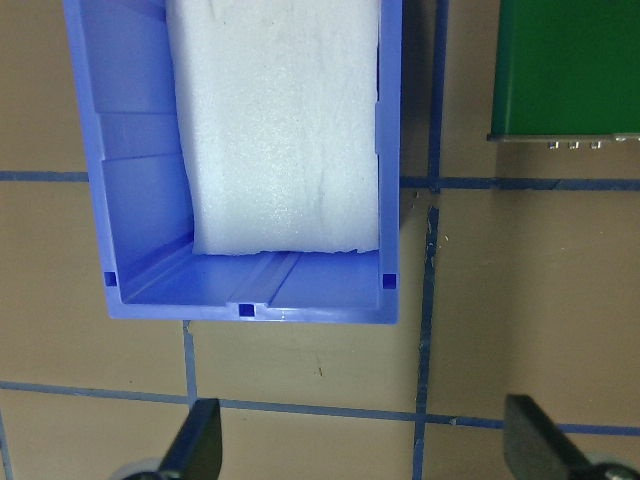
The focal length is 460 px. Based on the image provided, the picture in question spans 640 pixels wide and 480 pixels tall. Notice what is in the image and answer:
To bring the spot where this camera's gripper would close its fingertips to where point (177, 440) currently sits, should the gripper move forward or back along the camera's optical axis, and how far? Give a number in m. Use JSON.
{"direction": "back", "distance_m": 0.040}

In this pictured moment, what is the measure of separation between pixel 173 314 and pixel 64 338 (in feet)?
0.84

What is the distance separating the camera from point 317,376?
0.47m

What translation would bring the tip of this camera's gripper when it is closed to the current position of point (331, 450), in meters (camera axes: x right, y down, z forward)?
(-0.003, 0.163, 0.329)

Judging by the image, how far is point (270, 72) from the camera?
1.230 feet

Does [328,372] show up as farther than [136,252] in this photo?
Yes

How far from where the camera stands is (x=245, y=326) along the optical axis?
0.47 meters

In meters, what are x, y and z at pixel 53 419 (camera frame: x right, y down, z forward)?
(-0.306, 0.202, 0.525)

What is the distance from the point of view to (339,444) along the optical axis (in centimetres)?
48.6

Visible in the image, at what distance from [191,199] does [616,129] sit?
13.34 inches

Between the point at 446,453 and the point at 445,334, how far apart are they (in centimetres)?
13.2

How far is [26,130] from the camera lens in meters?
0.45

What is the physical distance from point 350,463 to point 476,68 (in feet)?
1.33

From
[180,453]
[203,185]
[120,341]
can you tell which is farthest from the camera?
[120,341]

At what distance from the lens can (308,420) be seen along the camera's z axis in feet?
1.59

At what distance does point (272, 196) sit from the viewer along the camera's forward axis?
398mm

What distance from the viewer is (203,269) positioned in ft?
1.26

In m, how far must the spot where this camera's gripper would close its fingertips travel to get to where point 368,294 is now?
0.16

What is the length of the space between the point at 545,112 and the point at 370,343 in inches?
10.06

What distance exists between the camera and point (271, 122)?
1.258 ft

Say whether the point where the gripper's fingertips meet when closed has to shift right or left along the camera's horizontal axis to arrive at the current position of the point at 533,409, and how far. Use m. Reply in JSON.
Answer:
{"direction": "right", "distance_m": 0.048}

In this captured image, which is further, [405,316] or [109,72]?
[405,316]

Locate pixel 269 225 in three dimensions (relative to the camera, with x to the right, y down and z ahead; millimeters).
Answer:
(-46, -14, 405)

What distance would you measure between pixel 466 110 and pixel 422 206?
0.292 ft

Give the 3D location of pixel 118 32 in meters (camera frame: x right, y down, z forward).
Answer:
(-0.140, -0.144, 0.317)

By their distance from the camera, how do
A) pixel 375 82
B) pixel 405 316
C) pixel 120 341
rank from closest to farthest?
pixel 375 82 → pixel 405 316 → pixel 120 341

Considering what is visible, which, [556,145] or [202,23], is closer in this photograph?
[556,145]
